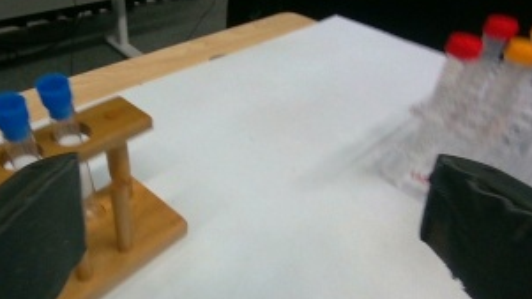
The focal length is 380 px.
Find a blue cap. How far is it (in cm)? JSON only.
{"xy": [52, 84], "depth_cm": 19.1}
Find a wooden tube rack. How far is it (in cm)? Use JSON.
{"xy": [124, 245], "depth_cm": 23.9}
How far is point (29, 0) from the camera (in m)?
1.51
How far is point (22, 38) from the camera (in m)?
1.89
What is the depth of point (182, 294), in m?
0.24
